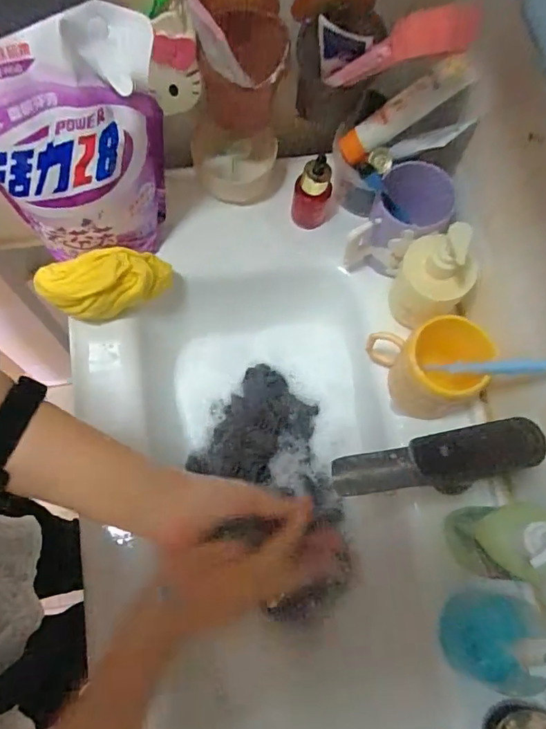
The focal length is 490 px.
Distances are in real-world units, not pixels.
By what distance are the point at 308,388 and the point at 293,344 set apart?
0.06 meters

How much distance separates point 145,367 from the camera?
623mm

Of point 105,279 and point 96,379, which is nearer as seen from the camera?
point 105,279

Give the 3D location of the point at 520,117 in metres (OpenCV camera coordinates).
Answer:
(0.257, -0.254, 0.548)

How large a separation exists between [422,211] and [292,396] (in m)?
0.28

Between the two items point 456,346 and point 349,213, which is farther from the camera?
point 349,213

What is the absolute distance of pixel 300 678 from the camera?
0.56m

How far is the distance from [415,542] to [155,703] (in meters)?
0.37

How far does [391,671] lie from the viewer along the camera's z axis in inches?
21.27

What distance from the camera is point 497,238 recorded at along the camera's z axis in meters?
0.66

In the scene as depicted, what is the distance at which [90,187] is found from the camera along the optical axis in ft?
1.69

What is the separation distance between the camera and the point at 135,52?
0.45 m

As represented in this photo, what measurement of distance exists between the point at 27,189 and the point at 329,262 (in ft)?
1.16

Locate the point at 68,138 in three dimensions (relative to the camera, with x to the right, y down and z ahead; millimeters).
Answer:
(-197, -214, 488)

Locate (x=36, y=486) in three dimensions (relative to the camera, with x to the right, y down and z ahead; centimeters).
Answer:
(-16.4, 8.5, 32.6)

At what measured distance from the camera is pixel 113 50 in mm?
444

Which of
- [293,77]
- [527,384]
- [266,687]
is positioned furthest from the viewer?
[293,77]

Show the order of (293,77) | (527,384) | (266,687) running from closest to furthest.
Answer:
(527,384) → (266,687) → (293,77)

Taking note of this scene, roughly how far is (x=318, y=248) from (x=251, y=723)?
0.59 metres

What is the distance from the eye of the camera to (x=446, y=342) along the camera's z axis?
22.91 inches

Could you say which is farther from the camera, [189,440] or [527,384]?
[189,440]

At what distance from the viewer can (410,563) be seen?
591 millimetres

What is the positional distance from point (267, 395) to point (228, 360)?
0.244 ft
